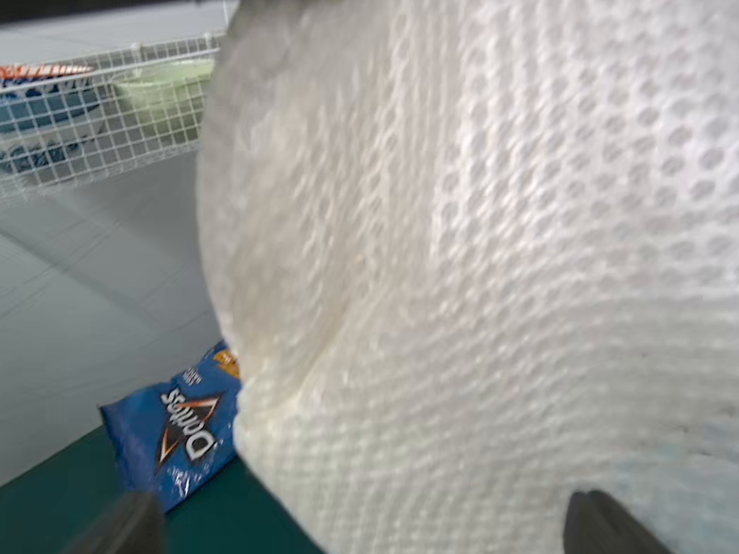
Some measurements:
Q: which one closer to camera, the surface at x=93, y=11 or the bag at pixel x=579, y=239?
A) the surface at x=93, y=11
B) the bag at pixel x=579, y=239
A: A)
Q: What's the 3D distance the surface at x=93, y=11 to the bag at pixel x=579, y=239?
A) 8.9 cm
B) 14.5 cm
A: A)
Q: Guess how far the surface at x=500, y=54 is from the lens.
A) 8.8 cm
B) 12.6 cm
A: A)
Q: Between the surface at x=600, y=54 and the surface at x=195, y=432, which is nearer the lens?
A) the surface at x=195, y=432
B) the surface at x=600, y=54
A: B)
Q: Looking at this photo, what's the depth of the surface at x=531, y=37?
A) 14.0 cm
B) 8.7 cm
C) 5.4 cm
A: B)
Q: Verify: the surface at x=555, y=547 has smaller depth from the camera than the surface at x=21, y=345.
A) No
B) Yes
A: B)
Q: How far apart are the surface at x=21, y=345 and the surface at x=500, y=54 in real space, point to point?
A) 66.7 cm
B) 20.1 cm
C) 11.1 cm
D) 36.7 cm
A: A)
